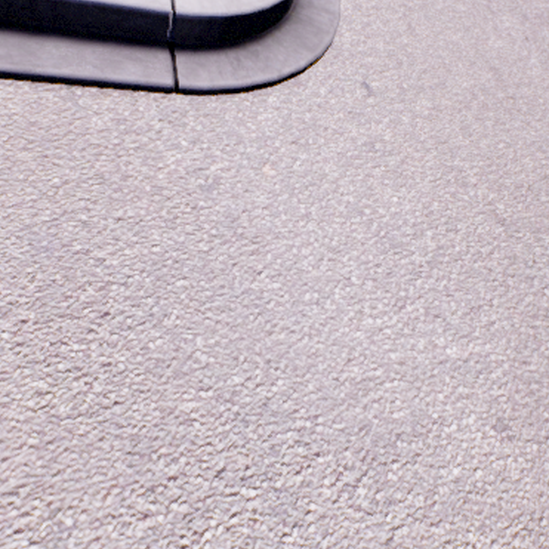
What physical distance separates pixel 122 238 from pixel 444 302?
1.85 meters

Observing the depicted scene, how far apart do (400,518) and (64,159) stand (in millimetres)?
2448

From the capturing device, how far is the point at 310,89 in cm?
337

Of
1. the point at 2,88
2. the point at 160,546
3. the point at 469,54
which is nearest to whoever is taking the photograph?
the point at 160,546

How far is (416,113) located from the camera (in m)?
3.56

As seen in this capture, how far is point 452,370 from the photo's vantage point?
8.41ft

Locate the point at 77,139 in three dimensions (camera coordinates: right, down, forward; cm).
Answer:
(-108, -74, 265)

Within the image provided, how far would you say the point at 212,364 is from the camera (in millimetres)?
2239

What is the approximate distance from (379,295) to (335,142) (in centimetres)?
114

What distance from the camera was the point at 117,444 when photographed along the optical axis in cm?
198

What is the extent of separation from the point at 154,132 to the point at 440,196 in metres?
1.90

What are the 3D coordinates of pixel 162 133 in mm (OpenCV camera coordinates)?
(-659, -830, 2820)

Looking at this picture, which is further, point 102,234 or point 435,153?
point 435,153

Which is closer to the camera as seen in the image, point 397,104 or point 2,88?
point 2,88

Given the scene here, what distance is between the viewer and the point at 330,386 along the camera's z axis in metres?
2.34

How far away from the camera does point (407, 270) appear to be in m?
2.82

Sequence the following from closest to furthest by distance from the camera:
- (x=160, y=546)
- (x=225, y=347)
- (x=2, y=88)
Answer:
(x=160, y=546) → (x=225, y=347) → (x=2, y=88)

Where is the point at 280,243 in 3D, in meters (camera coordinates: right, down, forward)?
(0.04, -0.18, 2.67)

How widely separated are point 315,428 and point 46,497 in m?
1.14

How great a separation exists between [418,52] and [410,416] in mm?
3089

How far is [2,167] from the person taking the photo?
8.02ft

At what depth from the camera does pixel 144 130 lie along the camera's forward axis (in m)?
2.80

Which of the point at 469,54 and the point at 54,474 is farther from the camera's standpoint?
the point at 469,54
